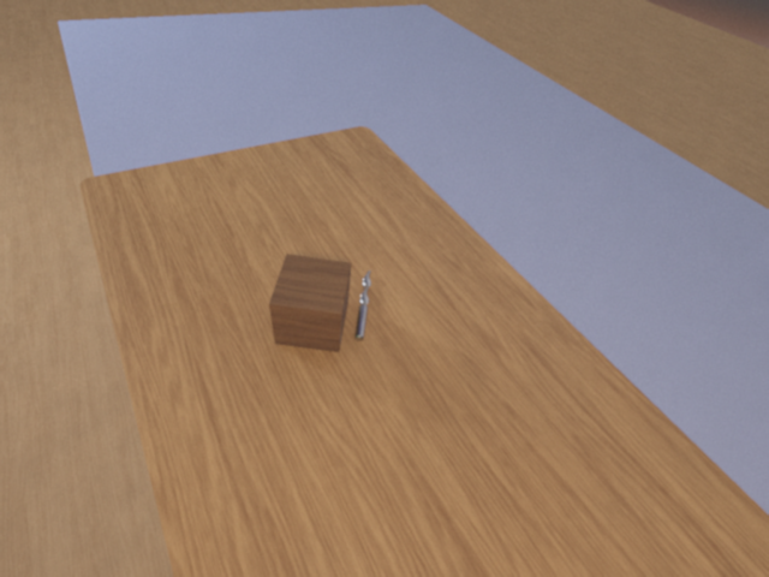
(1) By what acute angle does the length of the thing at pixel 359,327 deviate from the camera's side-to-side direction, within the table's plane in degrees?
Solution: 85
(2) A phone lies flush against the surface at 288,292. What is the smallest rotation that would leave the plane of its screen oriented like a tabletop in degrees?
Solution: 0
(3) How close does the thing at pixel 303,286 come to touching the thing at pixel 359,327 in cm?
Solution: 0.9
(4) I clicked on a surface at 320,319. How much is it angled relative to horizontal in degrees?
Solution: 90
